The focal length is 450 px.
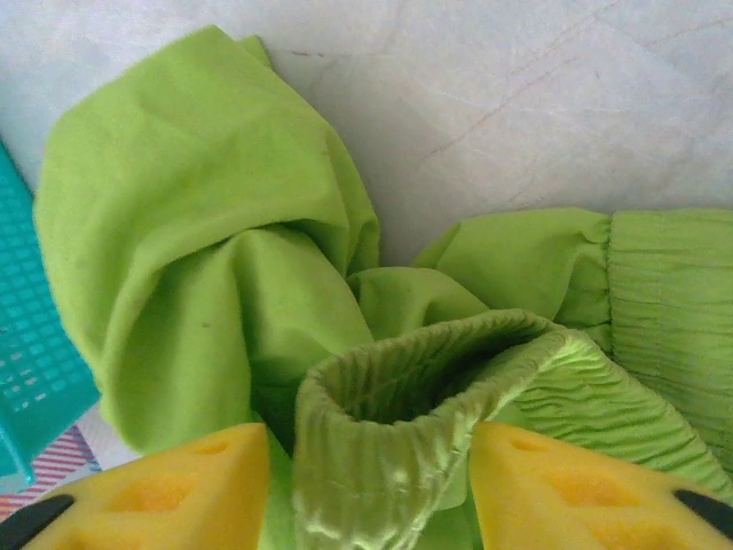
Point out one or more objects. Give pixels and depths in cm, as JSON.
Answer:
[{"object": "gathered waistband", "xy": [412, 390], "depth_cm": 10.3}]

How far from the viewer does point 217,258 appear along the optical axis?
0.131 metres

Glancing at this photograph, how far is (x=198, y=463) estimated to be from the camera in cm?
7.3

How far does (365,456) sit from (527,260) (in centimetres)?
10.3

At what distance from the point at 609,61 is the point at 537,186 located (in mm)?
44

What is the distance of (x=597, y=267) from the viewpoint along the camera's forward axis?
0.145 metres

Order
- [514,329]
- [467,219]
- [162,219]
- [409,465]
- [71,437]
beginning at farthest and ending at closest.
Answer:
[71,437] → [467,219] → [162,219] → [514,329] → [409,465]

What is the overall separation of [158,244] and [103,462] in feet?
1.701

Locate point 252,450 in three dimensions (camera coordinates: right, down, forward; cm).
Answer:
(-2.0, 3.2, 8.2)

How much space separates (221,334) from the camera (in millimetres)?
130

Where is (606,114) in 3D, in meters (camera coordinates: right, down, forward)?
(0.080, -0.053, 0.145)

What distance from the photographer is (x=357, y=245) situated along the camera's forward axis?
0.180m

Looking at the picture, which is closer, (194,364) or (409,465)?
(409,465)

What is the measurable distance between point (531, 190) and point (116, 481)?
154 mm

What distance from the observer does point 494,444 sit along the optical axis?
7.9cm

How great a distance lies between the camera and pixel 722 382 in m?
0.133

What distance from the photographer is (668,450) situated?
0.132m

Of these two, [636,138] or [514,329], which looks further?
[636,138]
